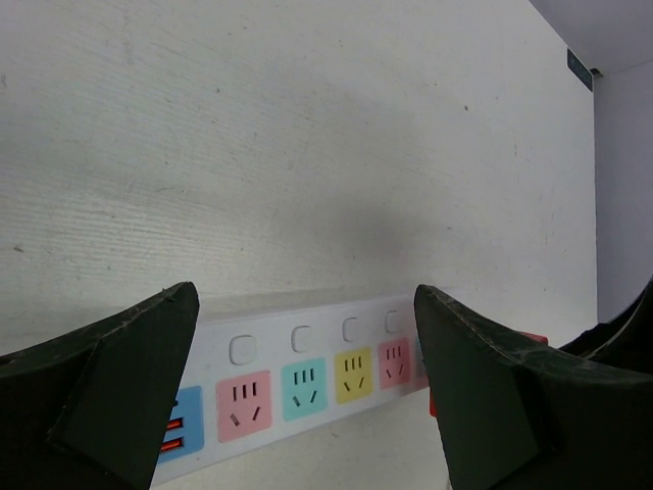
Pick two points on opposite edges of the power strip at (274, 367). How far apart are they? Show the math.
Actual size ~ 7.9 cm
Endpoints: (256, 315), (298, 433)
Size in pixels = sqrt((298 - 256)**2 + (433 - 315)**2) = 125 px
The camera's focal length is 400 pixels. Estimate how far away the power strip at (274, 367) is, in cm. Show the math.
Distance from the camera = focal length * actual size / size in pixels = 400 * 7.9 / 125 = 25.3 cm
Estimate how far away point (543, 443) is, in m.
0.064
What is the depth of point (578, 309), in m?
0.598
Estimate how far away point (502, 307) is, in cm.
46.3
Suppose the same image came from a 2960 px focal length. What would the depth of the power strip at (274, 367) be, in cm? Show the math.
Distance from the camera = focal length * actual size / size in pixels = 2960 * 7.9 / 125 = 187.1 cm
